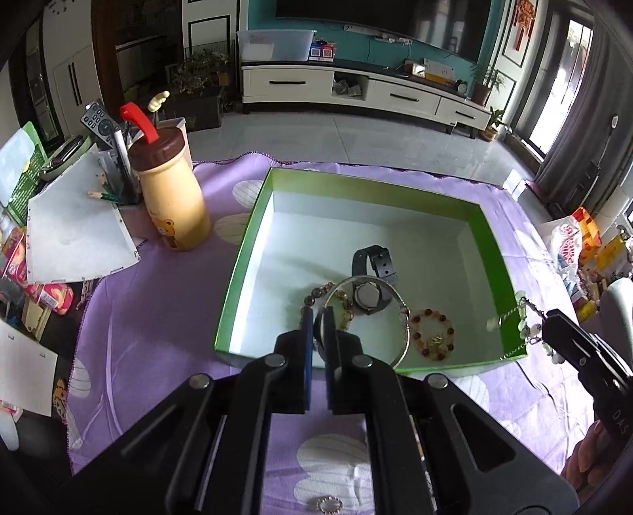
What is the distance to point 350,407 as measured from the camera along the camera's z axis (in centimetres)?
6.6

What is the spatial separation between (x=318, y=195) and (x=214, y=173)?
195mm

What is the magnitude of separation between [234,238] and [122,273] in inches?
6.38

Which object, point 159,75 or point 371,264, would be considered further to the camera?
point 159,75

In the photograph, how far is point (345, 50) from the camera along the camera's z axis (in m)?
1.377

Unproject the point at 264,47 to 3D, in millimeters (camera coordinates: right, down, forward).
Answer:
(-332, -1285, 1112)

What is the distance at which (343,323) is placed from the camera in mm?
237

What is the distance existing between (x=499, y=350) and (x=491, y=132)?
2.520 meters

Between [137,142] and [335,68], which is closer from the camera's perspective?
[137,142]

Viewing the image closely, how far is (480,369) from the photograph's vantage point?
16.7 centimetres

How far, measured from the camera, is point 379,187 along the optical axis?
10.70 inches

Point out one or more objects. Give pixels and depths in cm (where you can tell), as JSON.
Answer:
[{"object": "thin silver bangle", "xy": [404, 310]}, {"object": "green box", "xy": [396, 190], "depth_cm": 27.2}, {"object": "purple cloth", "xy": [158, 317], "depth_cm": 21.7}, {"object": "orange bead bracelet", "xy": [431, 337]}, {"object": "brown bead bracelet", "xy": [326, 289]}, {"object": "small ring", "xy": [329, 505]}]

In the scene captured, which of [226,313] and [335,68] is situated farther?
[335,68]

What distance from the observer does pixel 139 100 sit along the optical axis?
1.854 m

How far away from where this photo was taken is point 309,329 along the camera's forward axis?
101mm

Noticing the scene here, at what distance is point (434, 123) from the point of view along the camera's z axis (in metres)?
1.662

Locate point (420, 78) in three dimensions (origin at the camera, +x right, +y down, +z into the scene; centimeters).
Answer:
(81.5, -134.8, 142.1)

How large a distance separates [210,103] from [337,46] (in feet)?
3.409
